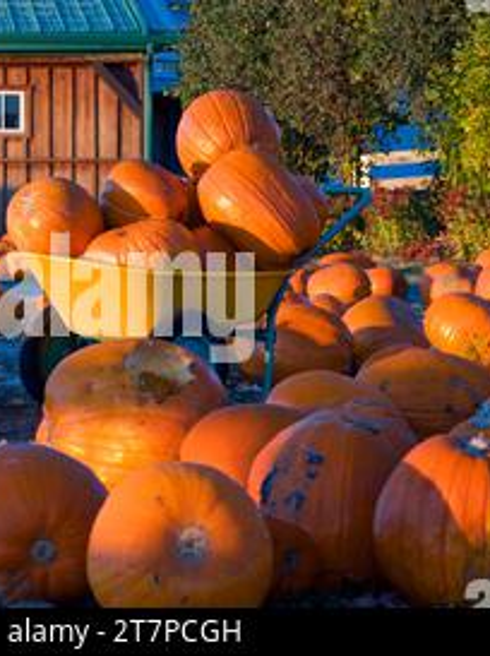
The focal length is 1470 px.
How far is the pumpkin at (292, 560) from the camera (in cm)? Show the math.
Endpoints: (276, 517), (284, 596)
True size: about 23.2 cm
Apparent size = sqrt((284 - 276)^2 + (596 - 517)^2) = 79 px
Distance = focal length * true size / apparent size = 1470 * 23.2 / 79 = 431.7 cm
